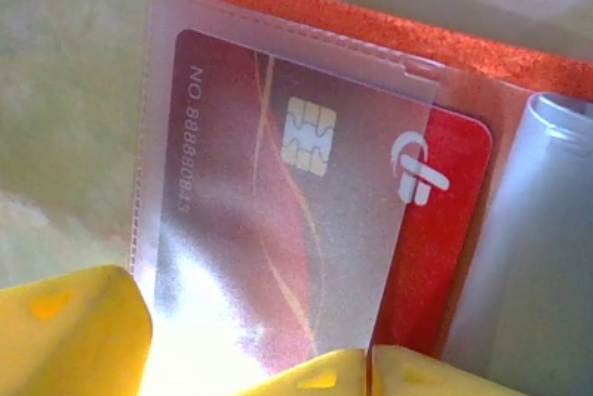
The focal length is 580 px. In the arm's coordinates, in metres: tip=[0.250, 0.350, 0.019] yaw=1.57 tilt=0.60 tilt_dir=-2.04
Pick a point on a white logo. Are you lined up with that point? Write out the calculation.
White logo: at (417, 181)
Going straight down, the gripper lands at: (391, 356)
Gap right in the image ≈ 0.009 m
Gap up in the image ≈ 0.032 m
Image right, in the arm's axes = (cos(yaw), sin(yaw)) = (cos(1.57), sin(1.57)) = (0.001, 1.000)
Image up, in the arm's axes = (-sin(yaw), cos(yaw)) = (-1.000, 0.001)
Move = gap right · image right + gap up · image up = 0.009 · (0.001, 1.000) + 0.032 · (-1.000, 0.001) = (-0.032, 0.009) m
Goal = tip + move = (0.250, 0.350) + (-0.032, 0.009) = (0.218, 0.359) m
Distance to move = √((-0.032)² + 0.009²) = 0.033 m
Lined up (within 0.02 m)? 0.033 ≥ 0.02, so no
